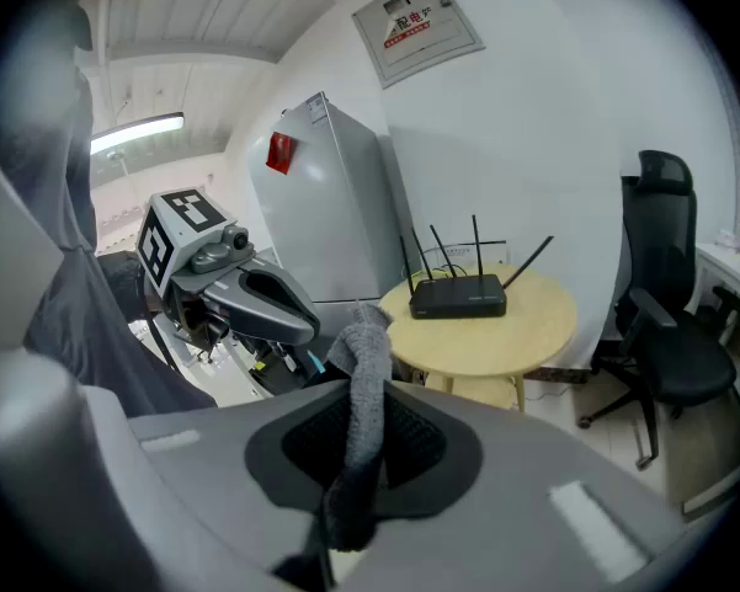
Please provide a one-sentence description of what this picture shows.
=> A wide-angle view from a gripper shows it holding a grey fabric item in a white-walled room with a black router on a round table, a silver refrigerator, a black office chair and another gripper bearing black-and-white markers.
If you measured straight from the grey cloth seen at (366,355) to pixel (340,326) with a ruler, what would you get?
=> approximately 0.875 metres
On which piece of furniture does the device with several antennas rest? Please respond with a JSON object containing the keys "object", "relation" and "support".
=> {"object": "black router", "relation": "on", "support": "round wooden table"}
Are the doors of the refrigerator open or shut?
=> The doors of the refrigerator are shut.
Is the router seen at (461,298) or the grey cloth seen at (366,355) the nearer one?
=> the grey cloth
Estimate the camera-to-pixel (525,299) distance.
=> approximately 0.422 metres
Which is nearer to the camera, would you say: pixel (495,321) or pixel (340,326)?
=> pixel (495,321)
